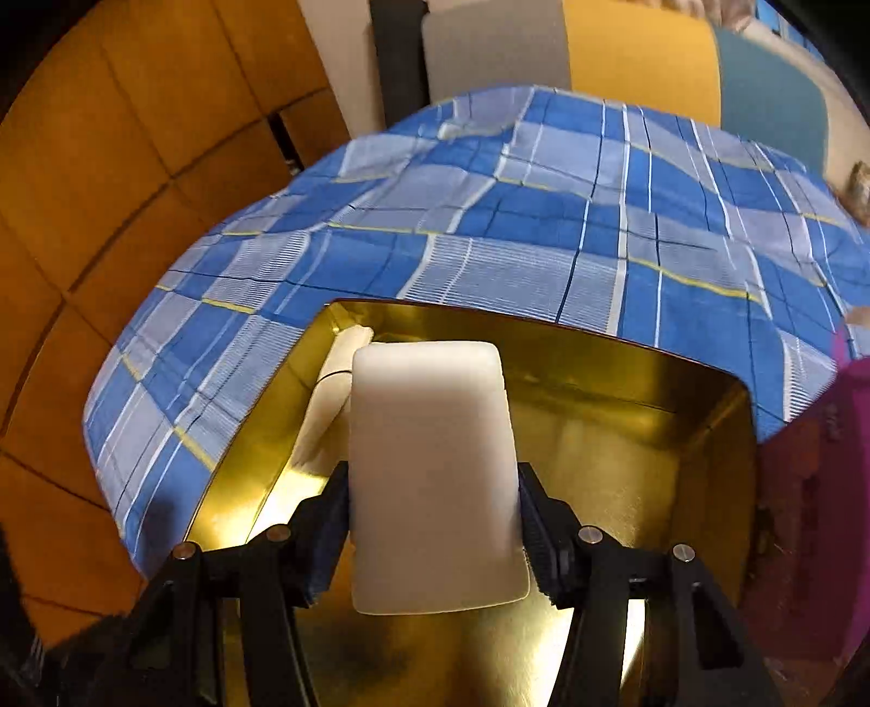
Q: To move the folded cloth at x=332, y=392 onto the spot where the white foam block at x=433, y=473 is, which way and how far in camera left/right, up/down and forward/back? (Unit: cm)
A: 6.4 cm to the right; 2.2 cm down; 10.6 cm back
Q: is a 3 cm opening between the fingers too small for the white foam block at x=433, y=473?
A: Yes
